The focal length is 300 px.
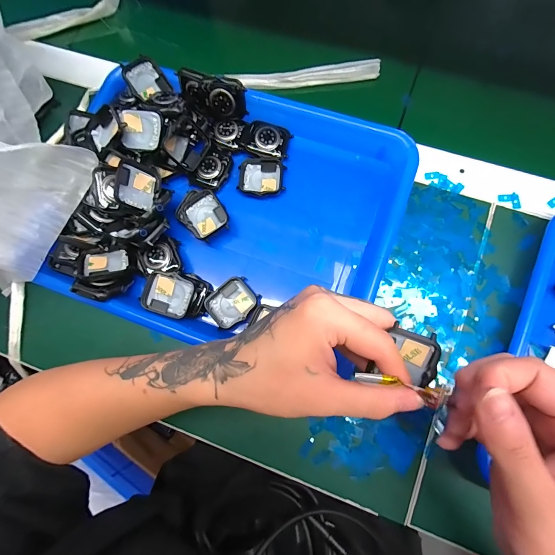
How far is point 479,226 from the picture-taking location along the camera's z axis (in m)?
0.284

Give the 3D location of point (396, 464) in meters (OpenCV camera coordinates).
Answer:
(0.103, 0.161, 0.251)

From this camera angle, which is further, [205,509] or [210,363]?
[205,509]

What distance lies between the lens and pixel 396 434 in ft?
0.832

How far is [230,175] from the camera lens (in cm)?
31.5

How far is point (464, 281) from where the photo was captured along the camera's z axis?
276 millimetres

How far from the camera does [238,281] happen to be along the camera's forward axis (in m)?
0.291

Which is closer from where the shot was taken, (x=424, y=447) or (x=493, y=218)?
(x=424, y=447)

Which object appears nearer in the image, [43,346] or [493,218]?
[493,218]

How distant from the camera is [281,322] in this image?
17.3cm

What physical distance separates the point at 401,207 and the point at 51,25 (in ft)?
1.489

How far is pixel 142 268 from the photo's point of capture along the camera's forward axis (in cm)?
29.0

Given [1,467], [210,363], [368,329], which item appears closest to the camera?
[368,329]

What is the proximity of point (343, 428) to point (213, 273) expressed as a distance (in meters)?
0.188

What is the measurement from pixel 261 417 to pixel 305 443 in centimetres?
4.5

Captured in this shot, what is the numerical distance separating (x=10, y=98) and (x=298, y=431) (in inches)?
16.19

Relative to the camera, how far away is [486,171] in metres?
0.295

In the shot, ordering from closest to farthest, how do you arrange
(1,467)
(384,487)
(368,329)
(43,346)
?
(368,329), (1,467), (384,487), (43,346)

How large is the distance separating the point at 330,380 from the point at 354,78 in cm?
32.6

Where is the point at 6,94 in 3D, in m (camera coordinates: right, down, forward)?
(-0.253, -0.170, 0.298)

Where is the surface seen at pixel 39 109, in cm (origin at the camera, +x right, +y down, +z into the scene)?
(-25.6, -18.1, 34.2)

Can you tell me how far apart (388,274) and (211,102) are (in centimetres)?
24.0

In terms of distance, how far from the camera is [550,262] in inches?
9.76
